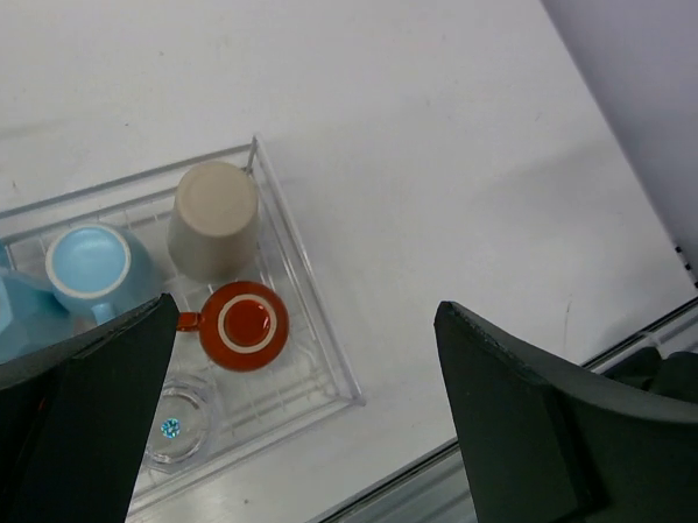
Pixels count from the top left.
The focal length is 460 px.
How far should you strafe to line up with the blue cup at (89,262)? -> Something like 16.6cm left.
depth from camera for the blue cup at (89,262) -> About 33.0cm from the camera.
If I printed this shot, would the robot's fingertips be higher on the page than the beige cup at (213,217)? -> Nope.
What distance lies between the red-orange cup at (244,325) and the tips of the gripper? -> Close to 25.9cm.
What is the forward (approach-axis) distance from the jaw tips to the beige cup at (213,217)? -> Roughly 15.4cm ahead of the tips.
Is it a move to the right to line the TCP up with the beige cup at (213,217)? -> Nope
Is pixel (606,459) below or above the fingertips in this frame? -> In the frame, pixel (606,459) is below the fingertips.
